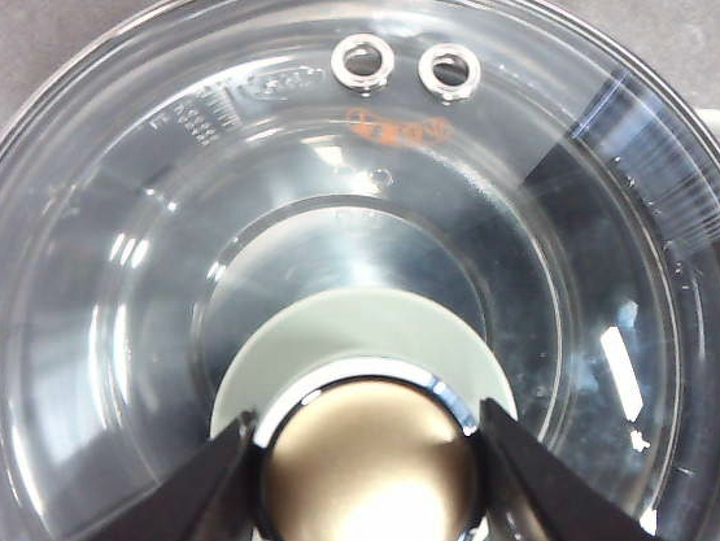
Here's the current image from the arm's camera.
depth of the point at (92, 87)
165 mm

Which is closer to the camera if you compare the point at (283, 52) and the point at (296, 378)?
the point at (296, 378)

I want to know how far the point at (295, 347) is from the point at (92, 87).
96 mm

how far away is the point at (493, 266) from the point at (170, 396)
154 mm

Range to the point at (170, 396)?
253 mm

The point at (493, 266): less than 100 mm from camera? Return a boolean.
false

